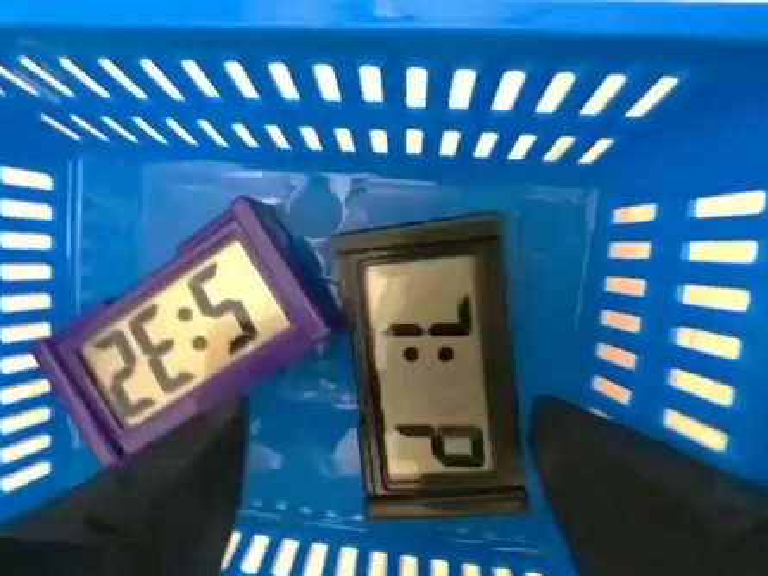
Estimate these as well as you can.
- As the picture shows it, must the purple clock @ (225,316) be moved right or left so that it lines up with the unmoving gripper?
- Right
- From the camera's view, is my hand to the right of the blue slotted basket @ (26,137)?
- Yes
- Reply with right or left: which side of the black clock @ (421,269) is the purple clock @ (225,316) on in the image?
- Left
